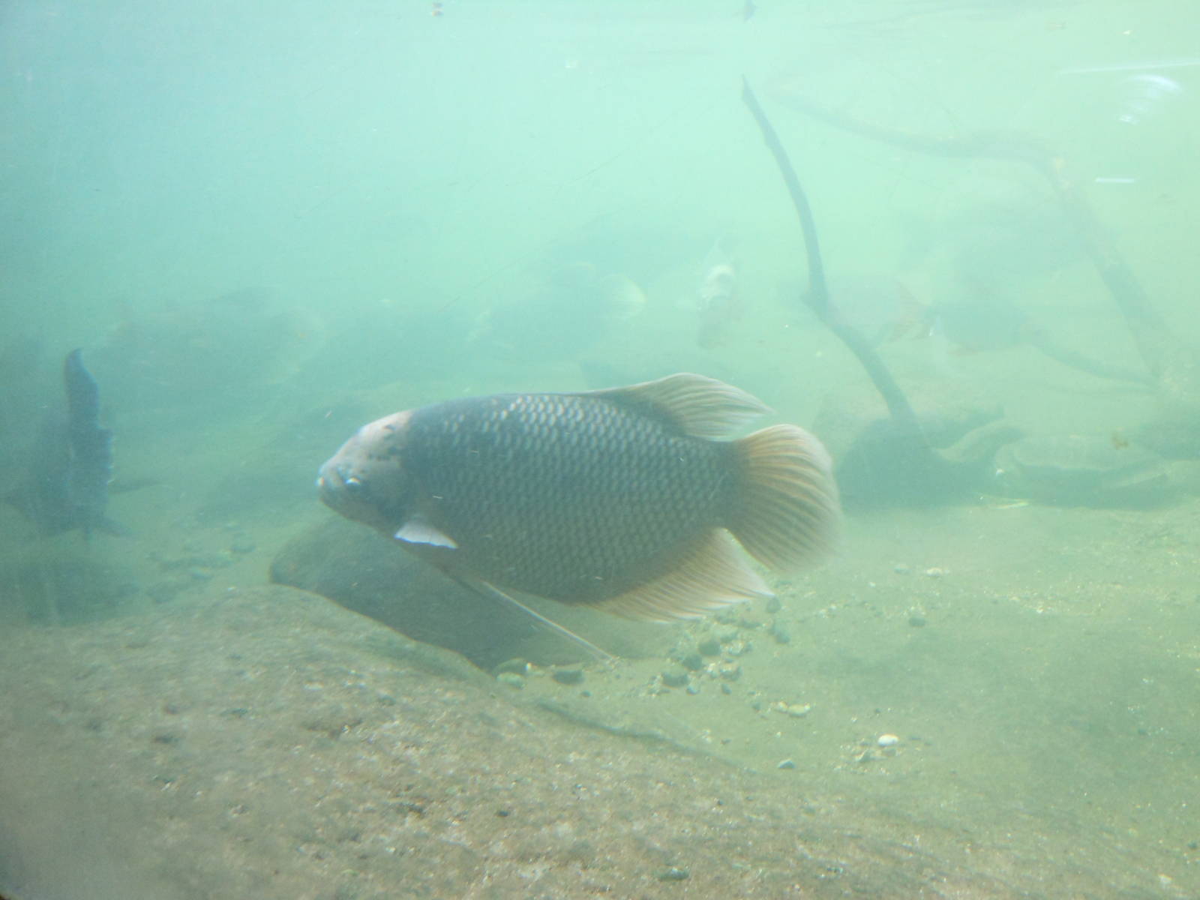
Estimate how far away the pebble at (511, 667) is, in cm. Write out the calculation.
Endpoints: (496, 666), (530, 666)
True size ≈ 4.8 cm
Size in pixels = 530 - 496 = 34 px
Focal length ≈ 970 px
Depth = focal length × true size / size in pixels = 970 × 4.8 / 34 = 136.9 cm
